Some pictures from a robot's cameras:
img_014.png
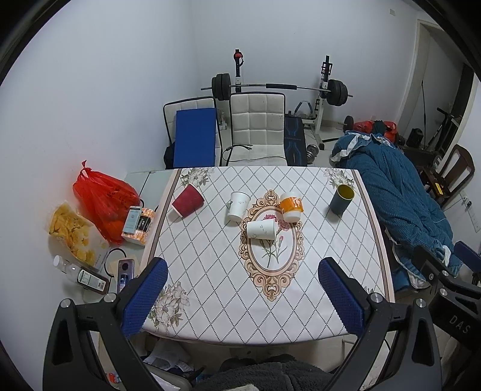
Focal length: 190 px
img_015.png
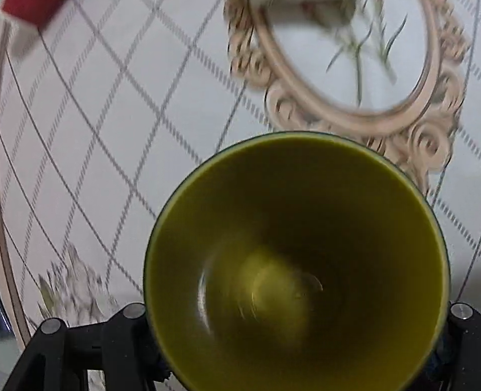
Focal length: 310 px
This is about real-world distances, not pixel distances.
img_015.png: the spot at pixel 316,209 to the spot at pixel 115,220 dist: 8.2 in.
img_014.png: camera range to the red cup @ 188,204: 25.8 in.
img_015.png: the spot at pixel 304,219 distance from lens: 4.1 in.
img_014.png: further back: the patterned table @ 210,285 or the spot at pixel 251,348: The spot at pixel 251,348.
